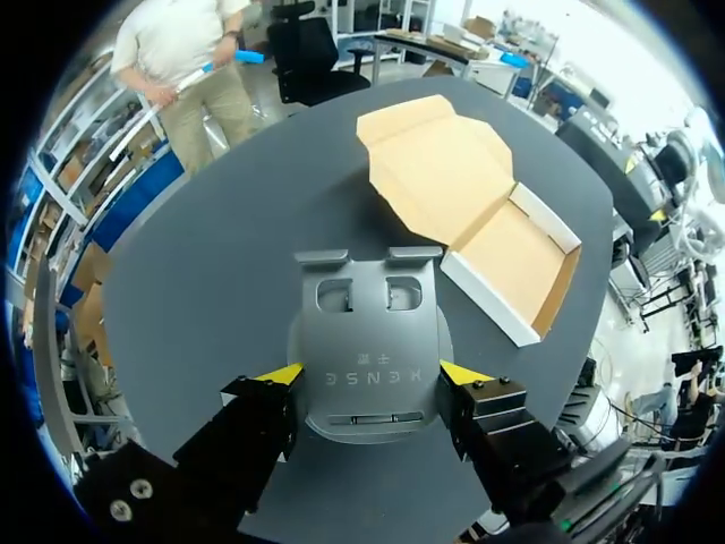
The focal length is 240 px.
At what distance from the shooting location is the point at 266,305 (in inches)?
9.97

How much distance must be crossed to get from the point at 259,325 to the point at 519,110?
0.90m

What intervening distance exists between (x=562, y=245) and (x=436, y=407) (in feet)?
1.18

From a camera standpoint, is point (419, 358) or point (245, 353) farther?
point (245, 353)

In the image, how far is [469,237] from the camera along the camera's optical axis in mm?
281

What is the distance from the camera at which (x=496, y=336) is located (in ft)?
0.82

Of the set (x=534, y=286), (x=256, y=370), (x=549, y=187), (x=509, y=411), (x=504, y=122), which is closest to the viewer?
(x=509, y=411)

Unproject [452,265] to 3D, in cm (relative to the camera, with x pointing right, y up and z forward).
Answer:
(8.7, 1.6, 25.2)

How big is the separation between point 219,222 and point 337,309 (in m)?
0.30

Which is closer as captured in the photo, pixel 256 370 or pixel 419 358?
pixel 419 358

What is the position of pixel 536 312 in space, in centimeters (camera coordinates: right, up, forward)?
(21.8, -4.2, 26.3)

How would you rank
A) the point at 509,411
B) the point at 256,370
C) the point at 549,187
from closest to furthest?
the point at 509,411 < the point at 256,370 < the point at 549,187

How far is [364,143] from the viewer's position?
0.761ft

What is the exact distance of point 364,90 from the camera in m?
0.47

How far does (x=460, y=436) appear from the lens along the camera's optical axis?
7.2 centimetres

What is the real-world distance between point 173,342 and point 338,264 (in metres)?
0.29

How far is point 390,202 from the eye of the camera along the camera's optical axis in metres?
0.22

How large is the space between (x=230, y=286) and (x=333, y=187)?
196mm

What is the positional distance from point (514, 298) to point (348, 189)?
27.1 cm

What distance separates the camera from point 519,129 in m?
0.45

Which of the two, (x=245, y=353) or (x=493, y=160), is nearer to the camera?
(x=245, y=353)

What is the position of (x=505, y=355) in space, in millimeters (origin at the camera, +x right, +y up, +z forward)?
(157, -88, 241)

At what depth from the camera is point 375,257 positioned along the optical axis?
281mm
